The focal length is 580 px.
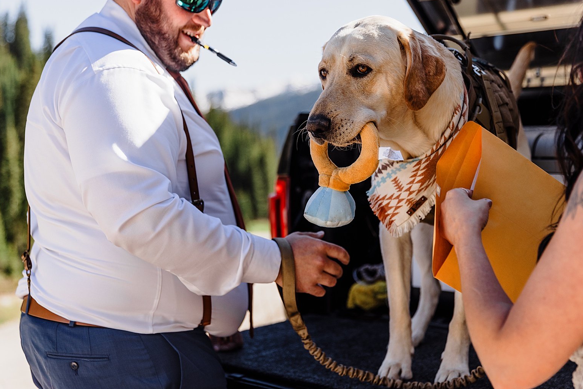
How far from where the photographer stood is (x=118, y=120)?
174 cm

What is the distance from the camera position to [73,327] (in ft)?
6.16

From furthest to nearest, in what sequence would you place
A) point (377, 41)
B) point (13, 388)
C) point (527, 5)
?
point (13, 388) → point (527, 5) → point (377, 41)

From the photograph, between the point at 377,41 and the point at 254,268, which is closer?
the point at 254,268

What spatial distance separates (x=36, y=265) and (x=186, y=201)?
67 centimetres

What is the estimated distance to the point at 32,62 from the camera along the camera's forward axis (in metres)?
8.81

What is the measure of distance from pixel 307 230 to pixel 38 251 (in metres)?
1.62

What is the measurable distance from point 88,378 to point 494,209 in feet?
4.43

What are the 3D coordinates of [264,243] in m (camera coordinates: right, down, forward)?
(-0.09, 0.16, 1.87)

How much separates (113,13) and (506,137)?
163 centimetres

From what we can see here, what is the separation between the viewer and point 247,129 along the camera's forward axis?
13.7 meters

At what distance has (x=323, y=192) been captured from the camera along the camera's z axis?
6.38 feet

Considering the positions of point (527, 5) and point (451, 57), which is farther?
point (527, 5)

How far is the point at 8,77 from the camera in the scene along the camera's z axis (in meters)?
8.84

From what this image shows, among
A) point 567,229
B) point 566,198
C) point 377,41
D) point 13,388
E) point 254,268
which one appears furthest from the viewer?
point 13,388

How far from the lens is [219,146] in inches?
91.0

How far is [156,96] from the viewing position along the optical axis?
6.19 ft

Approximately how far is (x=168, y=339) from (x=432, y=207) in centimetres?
112

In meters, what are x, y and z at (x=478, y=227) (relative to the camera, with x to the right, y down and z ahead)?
(0.42, 0.07, 1.28)

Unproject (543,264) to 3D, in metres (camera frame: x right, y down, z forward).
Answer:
(0.46, 0.13, 1.06)

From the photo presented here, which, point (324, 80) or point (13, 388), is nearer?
point (324, 80)

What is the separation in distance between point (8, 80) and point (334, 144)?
8281 mm

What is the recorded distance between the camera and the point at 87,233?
6.15ft
